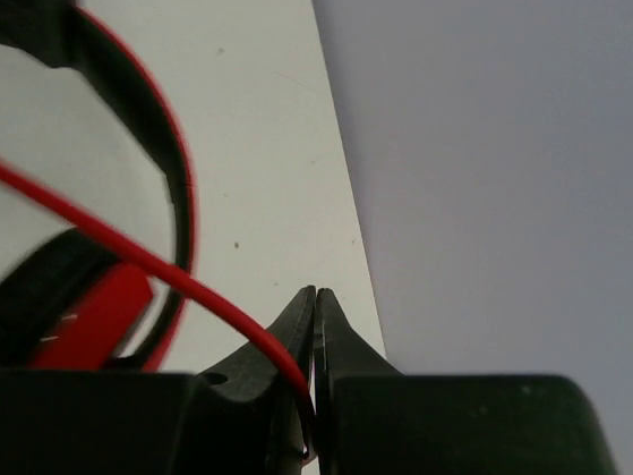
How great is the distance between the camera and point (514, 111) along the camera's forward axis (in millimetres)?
478

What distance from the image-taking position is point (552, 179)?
47.4 centimetres

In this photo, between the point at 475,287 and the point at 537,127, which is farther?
the point at 475,287

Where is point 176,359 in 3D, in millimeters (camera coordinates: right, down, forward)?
(-138, 120, 437)

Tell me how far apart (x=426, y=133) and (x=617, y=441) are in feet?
1.463

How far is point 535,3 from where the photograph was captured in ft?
1.426

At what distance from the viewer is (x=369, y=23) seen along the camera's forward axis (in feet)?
1.829

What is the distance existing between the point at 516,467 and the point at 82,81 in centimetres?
42.9

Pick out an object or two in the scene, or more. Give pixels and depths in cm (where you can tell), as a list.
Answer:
- thin red cord (107, 237)
- headband (169, 141): 18.6 cm
- red cup (97, 312)

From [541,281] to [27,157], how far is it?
53.1 cm

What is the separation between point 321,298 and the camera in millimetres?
134

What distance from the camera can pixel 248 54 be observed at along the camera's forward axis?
50.4 centimetres

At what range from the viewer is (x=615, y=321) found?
47.6 centimetres

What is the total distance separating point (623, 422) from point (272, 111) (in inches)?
21.95

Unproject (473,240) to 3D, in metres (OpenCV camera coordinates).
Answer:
(0.201, 0.004, 0.557)

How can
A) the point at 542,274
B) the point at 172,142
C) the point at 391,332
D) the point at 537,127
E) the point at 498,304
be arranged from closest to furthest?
1. the point at 172,142
2. the point at 537,127
3. the point at 542,274
4. the point at 498,304
5. the point at 391,332

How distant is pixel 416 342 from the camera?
0.667 metres
